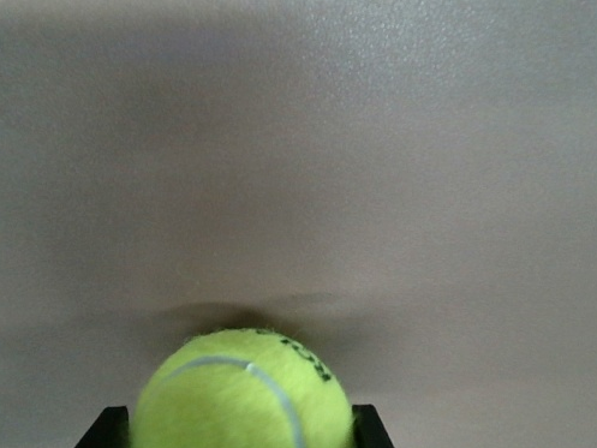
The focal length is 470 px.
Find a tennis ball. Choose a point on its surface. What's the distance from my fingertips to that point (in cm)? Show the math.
Where the fingertips would meet: pixel (240, 420), depth: about 16.4 cm
Tennis ball: pixel (242, 420), depth: about 11.5 cm
Ahead = object depth - fingertip depth = 11.5 - 16.4 = -4.9 cm
Right of the fingertips: about 0.4 cm
Down from the fingertips: about -1.8 cm
Distance = sqrt(ahead^2 + right^2 + down^2) = sqrt((-4.9)^2 + 0.4^2 + (-1.8)^2) = 5.2 cm
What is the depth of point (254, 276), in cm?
15.4
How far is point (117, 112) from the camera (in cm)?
13.1
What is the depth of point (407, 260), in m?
0.155
